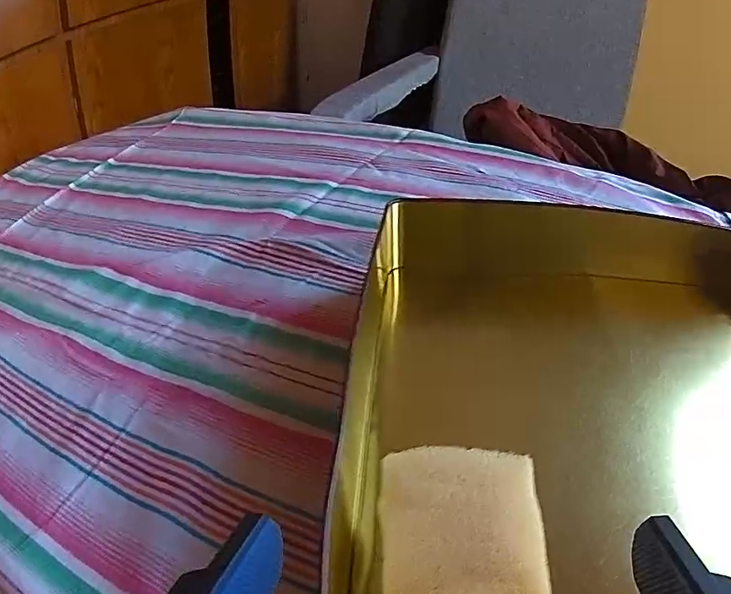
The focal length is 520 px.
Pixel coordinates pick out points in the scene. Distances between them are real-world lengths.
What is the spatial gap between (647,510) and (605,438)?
43 millimetres

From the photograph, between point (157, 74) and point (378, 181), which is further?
point (157, 74)

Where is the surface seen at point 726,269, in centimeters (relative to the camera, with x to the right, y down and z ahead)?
(24.9, -2.8, 30.1)

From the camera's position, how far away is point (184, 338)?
0.986 feet

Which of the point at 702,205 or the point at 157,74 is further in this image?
the point at 157,74

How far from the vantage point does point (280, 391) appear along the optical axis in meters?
0.263

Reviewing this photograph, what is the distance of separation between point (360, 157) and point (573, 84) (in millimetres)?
603

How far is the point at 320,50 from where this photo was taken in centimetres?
133.5

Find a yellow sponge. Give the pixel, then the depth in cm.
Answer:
[464, 559], 14.5 cm

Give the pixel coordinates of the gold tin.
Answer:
[375,310]

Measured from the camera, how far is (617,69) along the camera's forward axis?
2.697 feet

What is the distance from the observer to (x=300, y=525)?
19.9cm

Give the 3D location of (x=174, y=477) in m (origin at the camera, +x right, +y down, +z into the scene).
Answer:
(-0.091, 0.079, 0.219)

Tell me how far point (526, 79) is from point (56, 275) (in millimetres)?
865

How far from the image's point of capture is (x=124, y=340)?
303 millimetres

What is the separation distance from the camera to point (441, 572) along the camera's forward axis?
0.142 metres

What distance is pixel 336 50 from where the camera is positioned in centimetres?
131.5

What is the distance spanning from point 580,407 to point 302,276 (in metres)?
0.194
